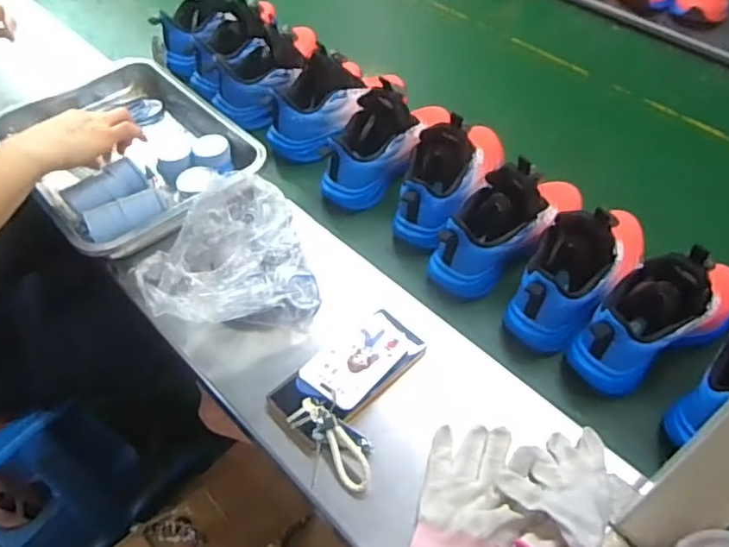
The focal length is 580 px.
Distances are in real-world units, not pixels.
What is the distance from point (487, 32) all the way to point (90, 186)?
32.03 inches

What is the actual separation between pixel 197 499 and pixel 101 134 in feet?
2.097

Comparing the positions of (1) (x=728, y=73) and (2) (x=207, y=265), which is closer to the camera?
(2) (x=207, y=265)

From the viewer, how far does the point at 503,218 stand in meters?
0.680

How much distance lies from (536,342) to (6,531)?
3.052 ft

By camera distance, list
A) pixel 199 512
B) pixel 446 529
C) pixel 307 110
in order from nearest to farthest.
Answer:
pixel 446 529 < pixel 307 110 < pixel 199 512

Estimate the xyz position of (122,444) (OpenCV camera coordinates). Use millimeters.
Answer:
(-470, 334, 1160)

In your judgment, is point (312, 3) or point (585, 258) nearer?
point (585, 258)

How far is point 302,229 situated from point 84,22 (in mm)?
803

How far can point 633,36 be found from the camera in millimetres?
1186

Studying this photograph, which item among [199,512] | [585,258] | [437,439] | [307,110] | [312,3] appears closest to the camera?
[437,439]

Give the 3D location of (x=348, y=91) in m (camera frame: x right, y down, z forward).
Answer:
(-0.022, -0.263, 0.843)

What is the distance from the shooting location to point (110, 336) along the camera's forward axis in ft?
3.813

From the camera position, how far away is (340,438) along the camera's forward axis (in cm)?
55.2

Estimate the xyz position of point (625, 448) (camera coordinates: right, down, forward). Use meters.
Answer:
(0.258, 0.173, 0.564)

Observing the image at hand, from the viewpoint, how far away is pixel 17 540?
3.248ft

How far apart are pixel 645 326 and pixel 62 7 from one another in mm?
1274

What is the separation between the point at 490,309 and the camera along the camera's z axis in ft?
2.350

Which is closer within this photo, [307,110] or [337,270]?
[337,270]

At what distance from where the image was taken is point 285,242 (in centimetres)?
69.8

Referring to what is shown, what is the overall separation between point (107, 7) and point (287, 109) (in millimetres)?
651

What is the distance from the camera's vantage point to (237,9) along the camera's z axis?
95.5cm

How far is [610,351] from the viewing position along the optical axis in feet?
1.936
